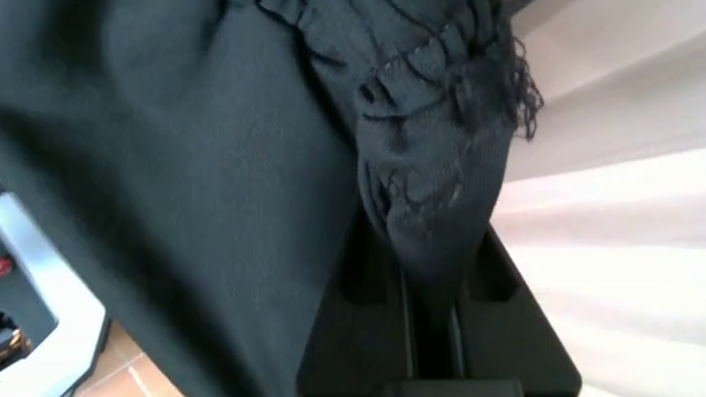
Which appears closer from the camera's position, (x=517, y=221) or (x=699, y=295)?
(x=699, y=295)

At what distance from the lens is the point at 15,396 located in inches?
29.09

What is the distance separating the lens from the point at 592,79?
2.102ft

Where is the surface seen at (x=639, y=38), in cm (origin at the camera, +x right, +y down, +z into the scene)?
(38.6, -21.5, 54.5)

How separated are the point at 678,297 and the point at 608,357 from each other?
299 millimetres

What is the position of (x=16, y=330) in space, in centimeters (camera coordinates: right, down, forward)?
(-63.4, 24.9, 83.6)

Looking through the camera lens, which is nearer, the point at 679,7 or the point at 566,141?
the point at 679,7

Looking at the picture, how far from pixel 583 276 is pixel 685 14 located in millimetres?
508

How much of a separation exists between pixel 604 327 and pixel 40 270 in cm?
107.0

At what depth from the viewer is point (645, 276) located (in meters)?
0.692

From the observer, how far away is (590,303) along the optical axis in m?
0.849

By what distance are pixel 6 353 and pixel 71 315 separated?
194mm

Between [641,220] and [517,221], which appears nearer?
[641,220]

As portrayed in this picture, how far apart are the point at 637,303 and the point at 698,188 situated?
282 millimetres

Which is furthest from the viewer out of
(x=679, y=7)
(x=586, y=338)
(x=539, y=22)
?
(x=586, y=338)

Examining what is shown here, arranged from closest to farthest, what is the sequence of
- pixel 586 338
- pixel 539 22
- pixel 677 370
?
pixel 539 22 → pixel 677 370 → pixel 586 338

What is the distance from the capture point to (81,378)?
786mm

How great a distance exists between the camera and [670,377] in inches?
30.40

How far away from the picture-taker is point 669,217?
0.605 m

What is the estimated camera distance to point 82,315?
0.782 m

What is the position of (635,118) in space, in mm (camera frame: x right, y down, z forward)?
(397, -112, 575)

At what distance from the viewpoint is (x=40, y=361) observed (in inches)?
29.67

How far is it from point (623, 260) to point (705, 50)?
1.195 ft
